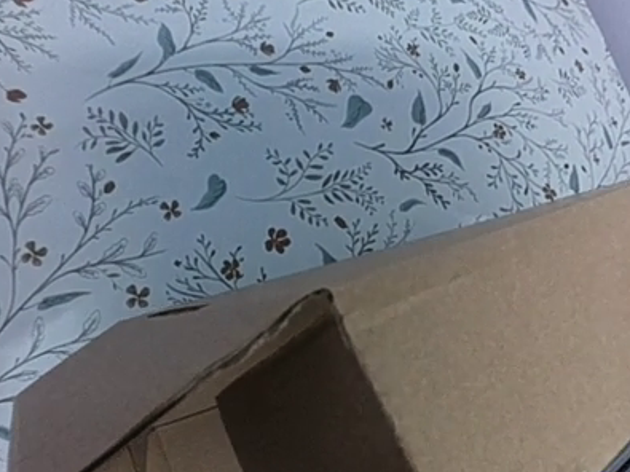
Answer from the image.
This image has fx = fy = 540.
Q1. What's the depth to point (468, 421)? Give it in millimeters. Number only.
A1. 89

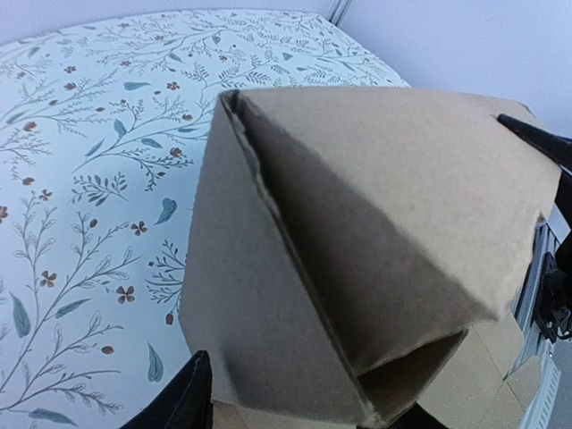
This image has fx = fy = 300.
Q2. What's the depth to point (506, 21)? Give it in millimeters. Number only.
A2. 416

